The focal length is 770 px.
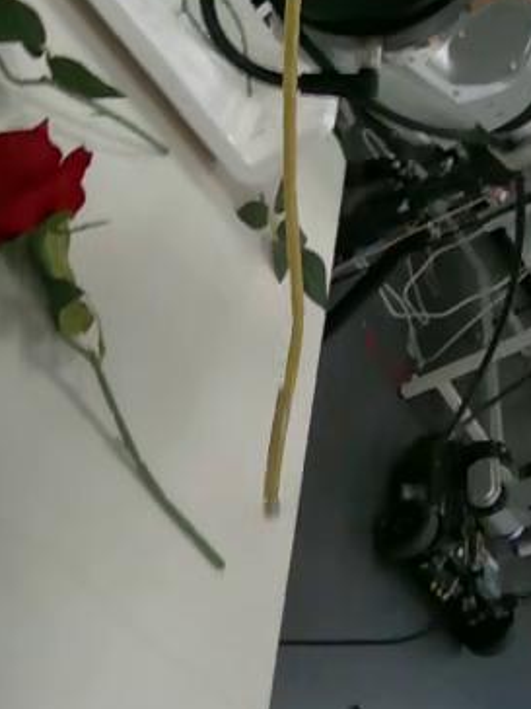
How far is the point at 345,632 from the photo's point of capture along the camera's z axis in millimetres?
2031

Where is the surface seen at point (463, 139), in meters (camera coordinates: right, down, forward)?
(0.102, -0.111, 0.394)

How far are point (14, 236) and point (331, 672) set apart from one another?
68.70 inches

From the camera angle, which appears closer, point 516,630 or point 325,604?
point 325,604

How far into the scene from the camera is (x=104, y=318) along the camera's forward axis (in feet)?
1.68

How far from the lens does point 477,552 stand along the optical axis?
8.259 ft

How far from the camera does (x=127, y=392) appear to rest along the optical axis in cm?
49.8

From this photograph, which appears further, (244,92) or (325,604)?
(325,604)

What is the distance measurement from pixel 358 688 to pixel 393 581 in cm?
43.7

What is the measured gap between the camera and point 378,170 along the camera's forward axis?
1.18 m

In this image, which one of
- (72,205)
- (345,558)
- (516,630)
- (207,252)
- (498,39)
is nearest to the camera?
(498,39)

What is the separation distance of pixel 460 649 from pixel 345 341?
1111 millimetres

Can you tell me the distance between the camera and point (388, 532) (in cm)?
238.7

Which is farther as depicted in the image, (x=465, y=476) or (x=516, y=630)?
(x=516, y=630)

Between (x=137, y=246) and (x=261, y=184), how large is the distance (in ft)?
0.86

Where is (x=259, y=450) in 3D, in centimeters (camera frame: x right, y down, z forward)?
(-0.5, 7.6, 60.2)

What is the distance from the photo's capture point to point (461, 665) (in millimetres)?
2490

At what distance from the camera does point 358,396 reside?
8.905 ft

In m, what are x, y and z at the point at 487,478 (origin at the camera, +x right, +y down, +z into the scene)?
(0.728, 0.407, 2.544)

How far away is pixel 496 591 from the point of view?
2497 millimetres

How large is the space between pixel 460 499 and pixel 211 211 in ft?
6.78

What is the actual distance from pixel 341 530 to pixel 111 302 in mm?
1820

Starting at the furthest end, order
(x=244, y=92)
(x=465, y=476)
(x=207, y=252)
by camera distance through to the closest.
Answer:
1. (x=465, y=476)
2. (x=244, y=92)
3. (x=207, y=252)
